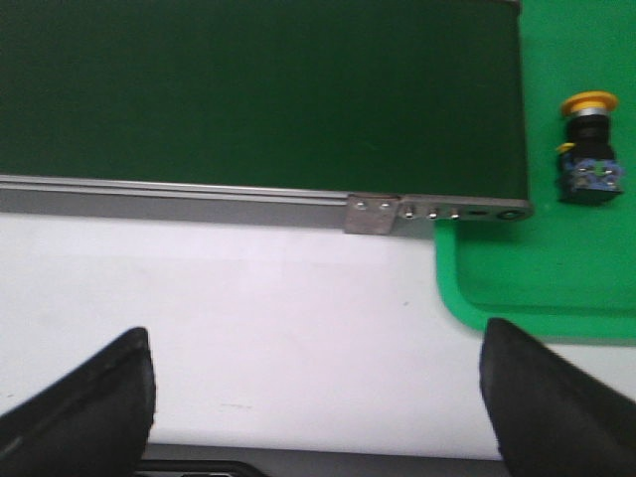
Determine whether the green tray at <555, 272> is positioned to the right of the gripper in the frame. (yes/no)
yes

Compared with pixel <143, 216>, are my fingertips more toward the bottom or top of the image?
bottom

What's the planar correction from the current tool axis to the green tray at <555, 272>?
right: 16.6 cm / down: 8.2 cm

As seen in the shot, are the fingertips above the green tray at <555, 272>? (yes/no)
no

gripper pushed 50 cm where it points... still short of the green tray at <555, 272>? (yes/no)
no

